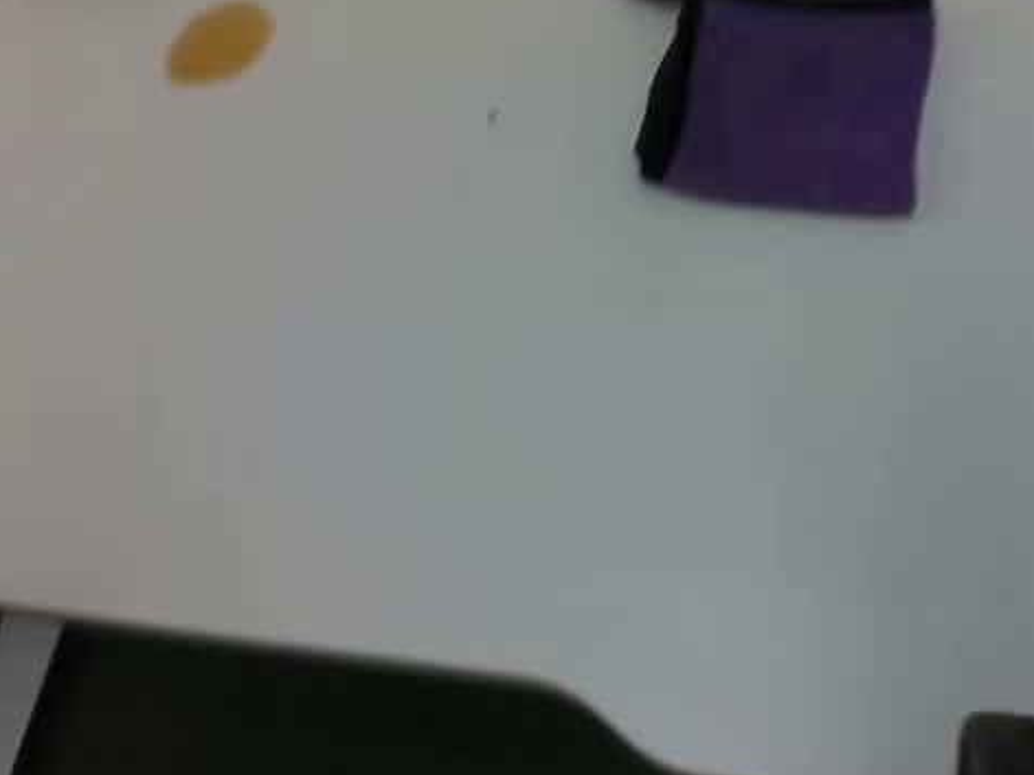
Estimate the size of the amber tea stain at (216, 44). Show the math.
Physical span ≈ 4.9 cm
Opposite edges: (168, 64), (274, 22)
Span in pixels = √((274 − 168)² + (64 − 22)²) = 114 px
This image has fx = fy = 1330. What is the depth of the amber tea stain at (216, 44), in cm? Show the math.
Distance from the camera = focal length × physical span / span in pixels = 1330 × 4.9 / 114 = 57.2 cm
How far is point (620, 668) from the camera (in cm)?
46.3
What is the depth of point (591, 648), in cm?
46.6
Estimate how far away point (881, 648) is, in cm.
46.0
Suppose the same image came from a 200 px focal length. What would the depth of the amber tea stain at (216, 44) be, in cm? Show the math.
Distance from the camera = focal length × physical span / span in pixels = 200 × 4.9 / 114 = 8.6 cm
